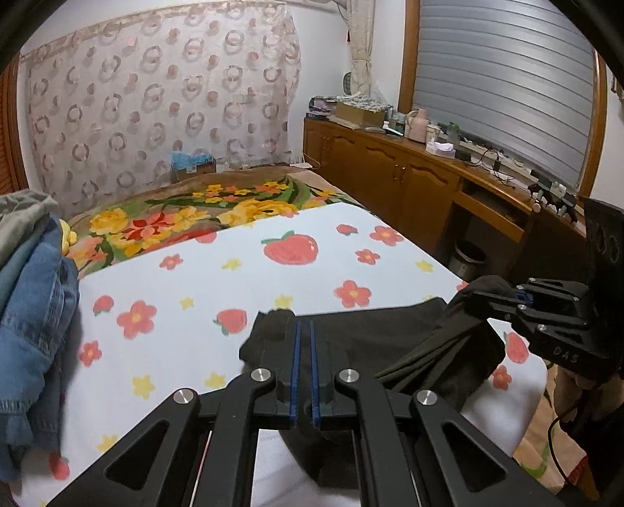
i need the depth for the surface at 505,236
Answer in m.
about 1.094 m
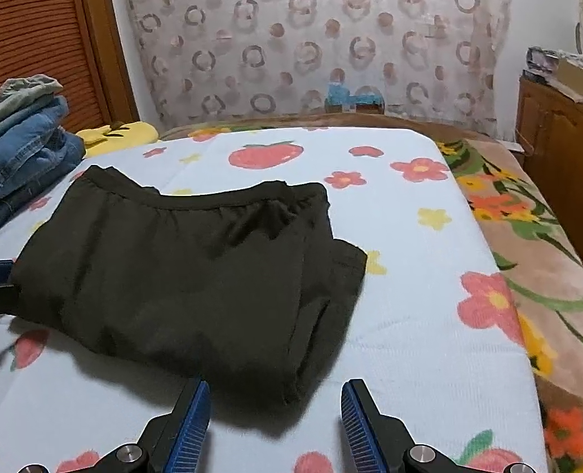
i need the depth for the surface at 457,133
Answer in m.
about 1.291 m
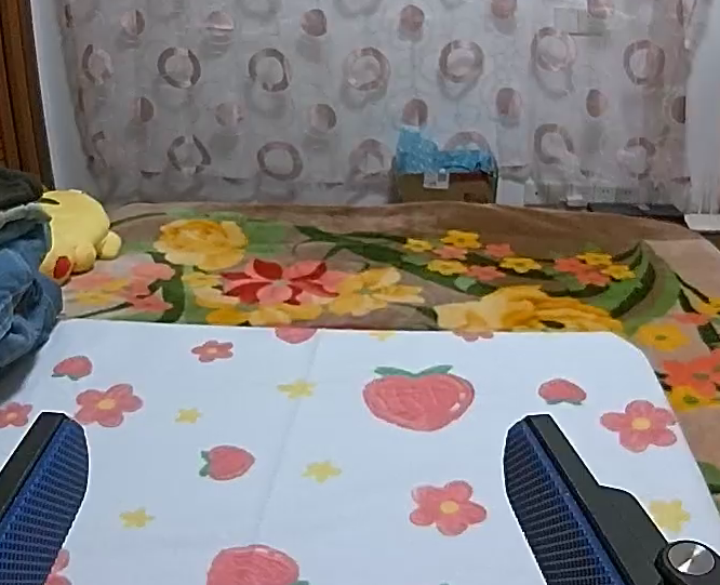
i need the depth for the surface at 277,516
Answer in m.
about 0.365 m
